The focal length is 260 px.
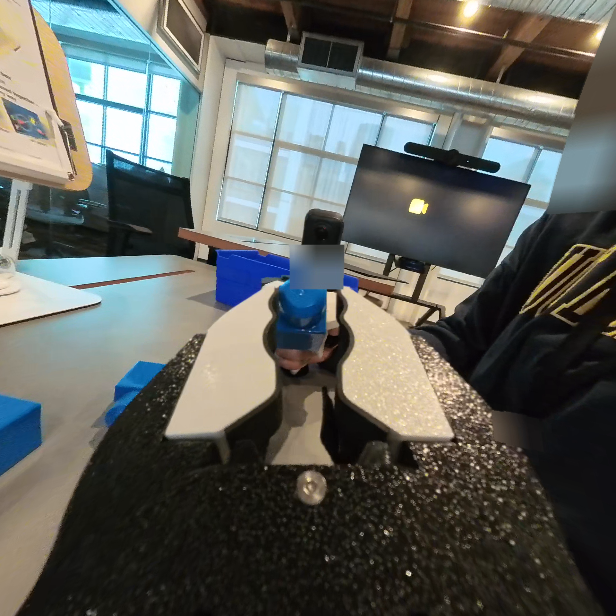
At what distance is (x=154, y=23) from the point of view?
269.4 cm

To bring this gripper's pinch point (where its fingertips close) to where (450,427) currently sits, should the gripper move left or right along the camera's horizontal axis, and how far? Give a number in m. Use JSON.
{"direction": "right", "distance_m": 0.035}

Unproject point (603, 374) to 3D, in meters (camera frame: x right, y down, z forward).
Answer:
(0.215, 0.048, 0.189)

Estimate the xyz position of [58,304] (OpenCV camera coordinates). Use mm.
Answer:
(-327, -4, 339)

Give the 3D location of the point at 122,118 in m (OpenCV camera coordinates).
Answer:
(-2.976, -3.028, 4.137)

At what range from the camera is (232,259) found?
0.487m

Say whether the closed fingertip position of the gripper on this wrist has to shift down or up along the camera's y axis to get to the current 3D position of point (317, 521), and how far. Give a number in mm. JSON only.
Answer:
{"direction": "down", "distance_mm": 47}

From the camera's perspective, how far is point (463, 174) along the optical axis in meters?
2.663

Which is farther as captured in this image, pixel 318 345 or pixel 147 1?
pixel 147 1

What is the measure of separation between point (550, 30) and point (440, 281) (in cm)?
269.3

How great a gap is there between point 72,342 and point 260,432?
31.4cm

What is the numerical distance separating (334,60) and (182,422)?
13.145 ft

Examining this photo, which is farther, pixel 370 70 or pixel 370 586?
pixel 370 70

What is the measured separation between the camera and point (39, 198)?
2626mm

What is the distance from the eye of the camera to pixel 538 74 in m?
2.919

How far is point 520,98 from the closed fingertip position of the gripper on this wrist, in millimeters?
4192

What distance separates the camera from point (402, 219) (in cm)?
279.1

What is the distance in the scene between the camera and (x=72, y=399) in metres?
0.205

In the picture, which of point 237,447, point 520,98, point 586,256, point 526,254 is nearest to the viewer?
point 237,447

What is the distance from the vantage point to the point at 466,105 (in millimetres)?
2992

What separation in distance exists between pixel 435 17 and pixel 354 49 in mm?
825

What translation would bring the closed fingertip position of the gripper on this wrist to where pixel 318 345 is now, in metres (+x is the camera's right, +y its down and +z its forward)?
(0.006, 0.031, 0.007)

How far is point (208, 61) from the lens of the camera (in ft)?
11.326

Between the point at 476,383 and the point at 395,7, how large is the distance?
3944 millimetres

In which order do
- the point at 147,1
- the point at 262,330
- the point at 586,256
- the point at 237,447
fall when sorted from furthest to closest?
the point at 147,1 → the point at 586,256 → the point at 262,330 → the point at 237,447

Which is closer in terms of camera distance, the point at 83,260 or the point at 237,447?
the point at 237,447

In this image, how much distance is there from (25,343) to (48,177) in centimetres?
24.7
